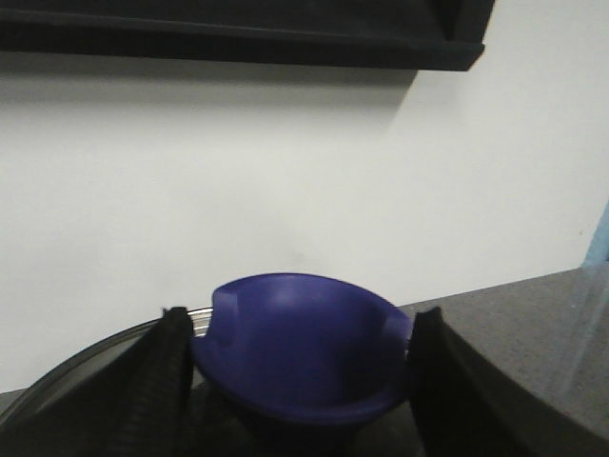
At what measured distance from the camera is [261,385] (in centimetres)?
12.4

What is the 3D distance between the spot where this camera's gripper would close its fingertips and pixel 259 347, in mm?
22

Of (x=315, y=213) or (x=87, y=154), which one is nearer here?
(x=87, y=154)

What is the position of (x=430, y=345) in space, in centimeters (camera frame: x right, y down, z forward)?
(2.7, 2.9, 10.0)

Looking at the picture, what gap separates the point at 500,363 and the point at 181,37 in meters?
0.456

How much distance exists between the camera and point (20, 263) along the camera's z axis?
1.214ft

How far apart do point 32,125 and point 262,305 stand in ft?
0.922

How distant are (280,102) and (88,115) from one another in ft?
0.504

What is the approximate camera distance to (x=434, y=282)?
0.595 meters

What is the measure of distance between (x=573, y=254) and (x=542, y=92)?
0.947 feet

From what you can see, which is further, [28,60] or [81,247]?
[81,247]

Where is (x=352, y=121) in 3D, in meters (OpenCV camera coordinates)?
(0.045, -0.084, 0.449)

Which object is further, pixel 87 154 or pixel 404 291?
pixel 404 291

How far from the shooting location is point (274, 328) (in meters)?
0.139

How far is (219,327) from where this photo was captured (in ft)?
0.414

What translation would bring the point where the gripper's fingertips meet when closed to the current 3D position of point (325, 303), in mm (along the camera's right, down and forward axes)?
(7, -4, 30)

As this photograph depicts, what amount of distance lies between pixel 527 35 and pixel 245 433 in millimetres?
486

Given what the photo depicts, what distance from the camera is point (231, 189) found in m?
0.422

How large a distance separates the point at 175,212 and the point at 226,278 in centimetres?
8.9

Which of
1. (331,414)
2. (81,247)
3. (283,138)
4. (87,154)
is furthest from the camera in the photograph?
(283,138)

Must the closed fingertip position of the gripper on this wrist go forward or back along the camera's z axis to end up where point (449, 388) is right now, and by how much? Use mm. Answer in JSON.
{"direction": "back", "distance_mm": 26}

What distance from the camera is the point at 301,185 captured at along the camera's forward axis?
452mm

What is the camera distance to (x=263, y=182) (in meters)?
0.432

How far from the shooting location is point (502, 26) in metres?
0.477

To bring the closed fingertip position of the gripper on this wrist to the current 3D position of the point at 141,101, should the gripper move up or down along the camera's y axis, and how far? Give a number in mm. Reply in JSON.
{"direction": "up", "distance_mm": 116}

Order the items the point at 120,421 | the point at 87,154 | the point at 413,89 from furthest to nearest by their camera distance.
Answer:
the point at 413,89
the point at 87,154
the point at 120,421

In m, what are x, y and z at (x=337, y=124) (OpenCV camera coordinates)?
(0.030, -0.081, 0.443)
